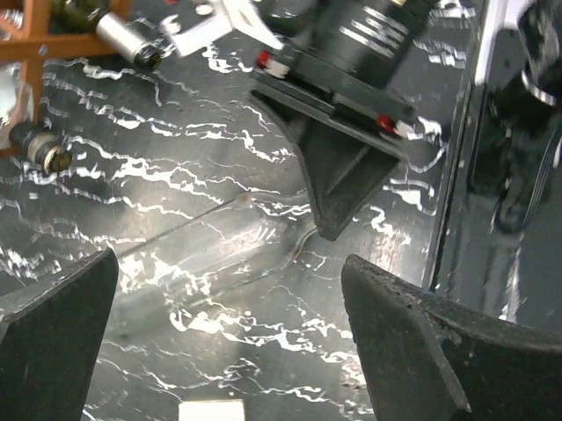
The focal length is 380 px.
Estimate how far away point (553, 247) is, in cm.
34.5
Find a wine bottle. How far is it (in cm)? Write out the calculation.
Position in the image: (237, 243)
Opposite edges: (189, 221), (220, 293)
Apparent size = sqrt((220 - 189)**2 + (293 - 221)**2) = 78 px
Real size ~ 7.9 cm
Distance = focal length * real size / apparent size = 380 * 7.9 / 78 = 38.5 cm
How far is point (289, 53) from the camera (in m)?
0.192
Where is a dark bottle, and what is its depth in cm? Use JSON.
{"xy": [82, 18], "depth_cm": 39.5}
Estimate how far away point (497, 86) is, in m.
0.389
